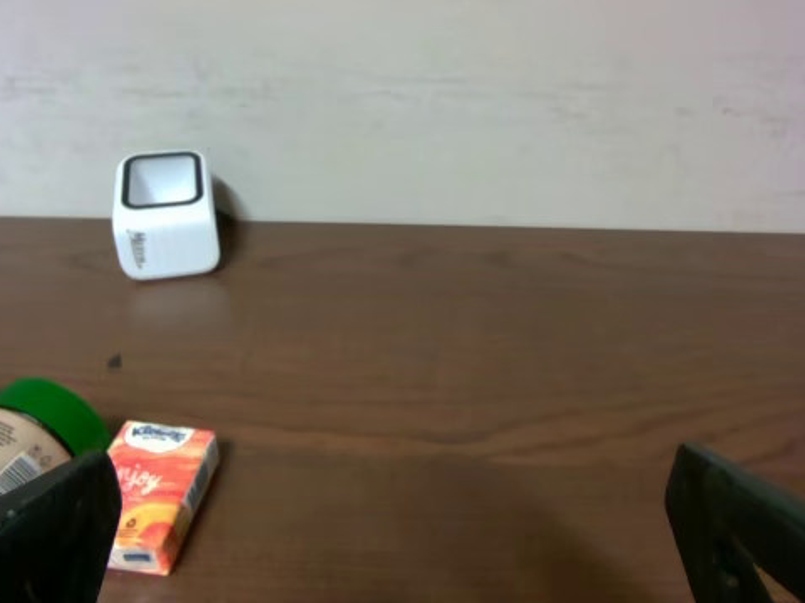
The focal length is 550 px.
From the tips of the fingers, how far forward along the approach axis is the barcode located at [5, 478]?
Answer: 10.7 centimetres
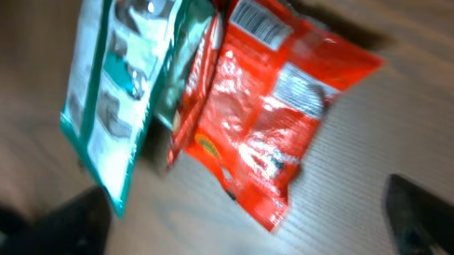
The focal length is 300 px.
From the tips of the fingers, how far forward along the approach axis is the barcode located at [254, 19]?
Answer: 13.2 centimetres
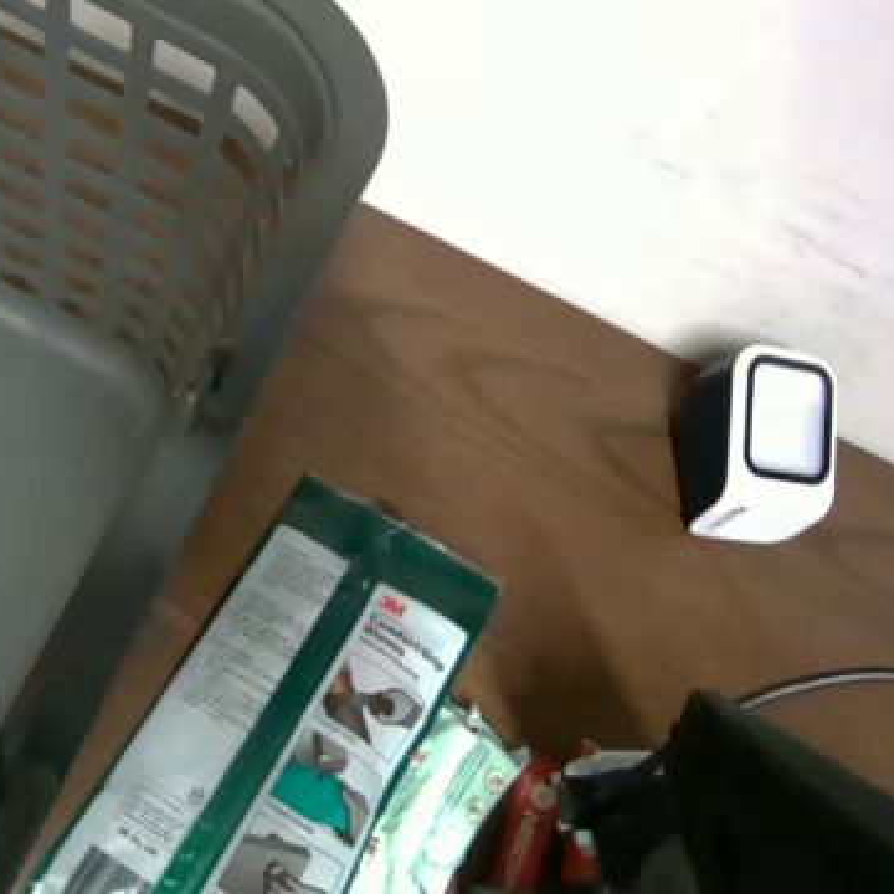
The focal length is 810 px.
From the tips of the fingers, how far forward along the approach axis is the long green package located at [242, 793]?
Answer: 21.7 centimetres
